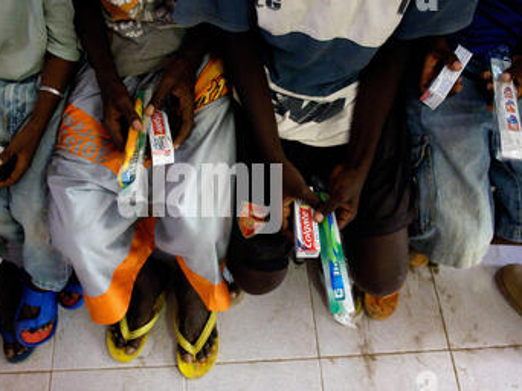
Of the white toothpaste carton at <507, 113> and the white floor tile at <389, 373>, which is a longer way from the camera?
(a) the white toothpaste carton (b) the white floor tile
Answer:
b
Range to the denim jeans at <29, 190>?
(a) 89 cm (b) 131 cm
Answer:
a
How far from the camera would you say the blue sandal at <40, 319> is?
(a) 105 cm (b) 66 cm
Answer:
a
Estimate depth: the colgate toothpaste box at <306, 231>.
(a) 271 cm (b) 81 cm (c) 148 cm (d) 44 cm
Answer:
b
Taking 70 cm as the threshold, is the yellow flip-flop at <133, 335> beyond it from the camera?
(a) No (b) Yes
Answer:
b
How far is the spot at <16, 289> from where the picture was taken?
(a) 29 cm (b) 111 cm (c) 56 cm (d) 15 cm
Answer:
b
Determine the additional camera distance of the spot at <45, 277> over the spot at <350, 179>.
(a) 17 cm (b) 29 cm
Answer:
a
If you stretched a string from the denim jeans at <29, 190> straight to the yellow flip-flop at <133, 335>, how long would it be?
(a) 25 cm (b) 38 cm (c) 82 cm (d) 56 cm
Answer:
b
